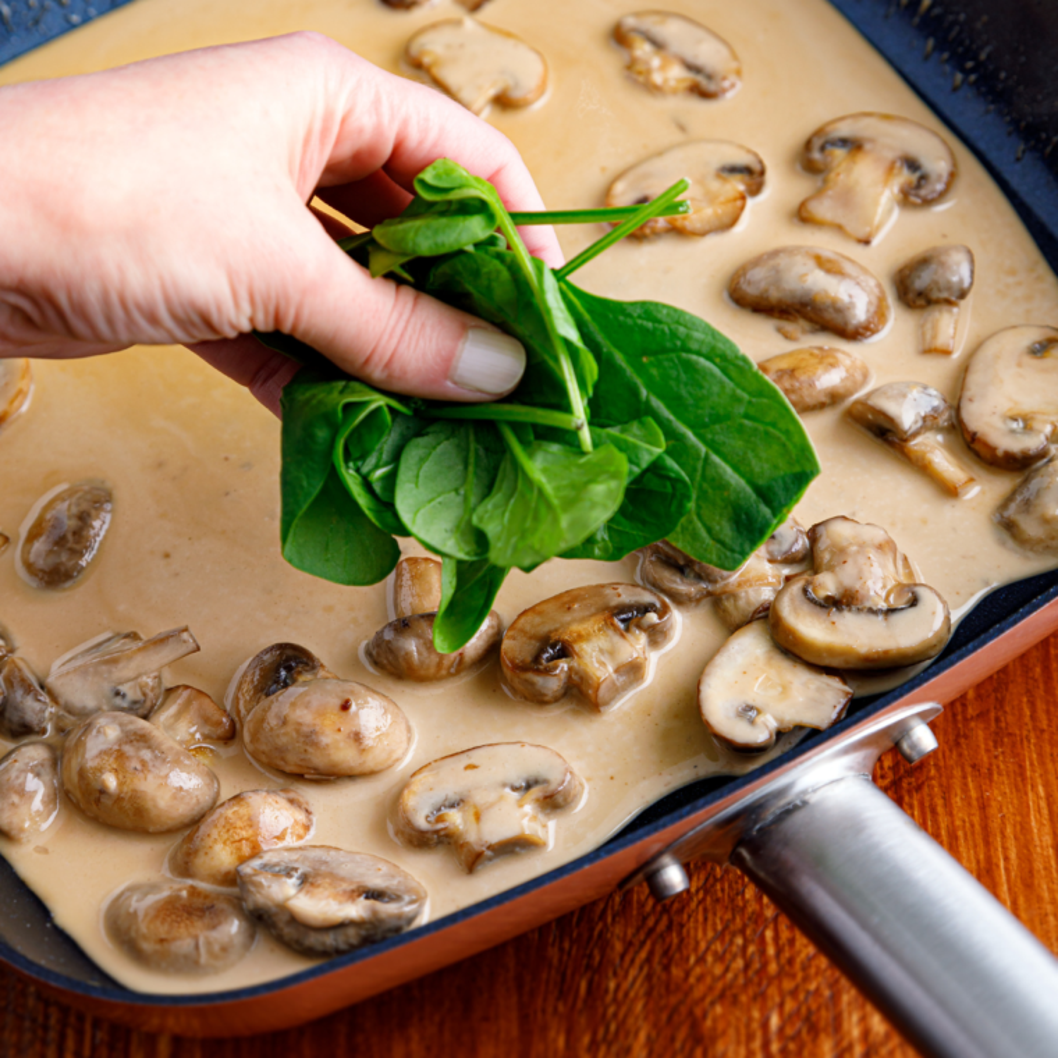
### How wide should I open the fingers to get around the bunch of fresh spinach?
12.6 centimetres

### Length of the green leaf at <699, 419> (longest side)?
7.8 centimetres

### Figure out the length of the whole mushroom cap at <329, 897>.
4.5 centimetres

